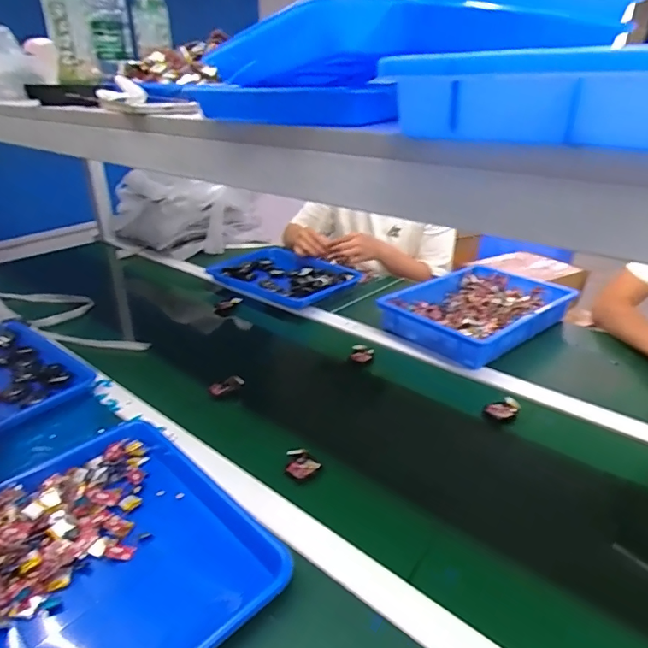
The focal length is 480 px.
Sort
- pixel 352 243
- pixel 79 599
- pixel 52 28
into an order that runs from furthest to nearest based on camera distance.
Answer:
pixel 352 243 > pixel 52 28 > pixel 79 599

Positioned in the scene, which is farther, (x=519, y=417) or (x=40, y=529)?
(x=519, y=417)

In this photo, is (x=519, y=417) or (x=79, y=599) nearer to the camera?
(x=79, y=599)

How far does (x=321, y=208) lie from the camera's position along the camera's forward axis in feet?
4.40

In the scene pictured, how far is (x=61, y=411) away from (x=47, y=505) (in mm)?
222

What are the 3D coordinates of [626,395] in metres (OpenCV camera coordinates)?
(0.515, 0.122, 0.823)

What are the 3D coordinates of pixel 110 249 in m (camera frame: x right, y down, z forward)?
(-0.606, -0.212, 1.369)

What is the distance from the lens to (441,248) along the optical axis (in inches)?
48.09

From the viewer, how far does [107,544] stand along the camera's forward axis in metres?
0.50

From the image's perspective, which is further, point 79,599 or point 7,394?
point 7,394

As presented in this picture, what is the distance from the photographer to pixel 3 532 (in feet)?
1.62

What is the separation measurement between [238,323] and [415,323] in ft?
2.39

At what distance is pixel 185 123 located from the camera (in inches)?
17.21

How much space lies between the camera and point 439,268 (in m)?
1.23

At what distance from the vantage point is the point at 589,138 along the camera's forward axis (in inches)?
9.53

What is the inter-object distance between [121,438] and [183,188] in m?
0.79

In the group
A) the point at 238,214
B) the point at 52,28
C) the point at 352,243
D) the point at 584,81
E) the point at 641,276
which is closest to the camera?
the point at 584,81

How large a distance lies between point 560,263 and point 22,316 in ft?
7.56

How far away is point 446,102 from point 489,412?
53.7 centimetres

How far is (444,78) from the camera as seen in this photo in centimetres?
25.6

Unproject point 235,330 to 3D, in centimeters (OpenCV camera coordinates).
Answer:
(-26.3, 1.9, 143.1)

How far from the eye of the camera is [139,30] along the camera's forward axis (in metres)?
0.85

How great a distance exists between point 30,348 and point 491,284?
937 millimetres
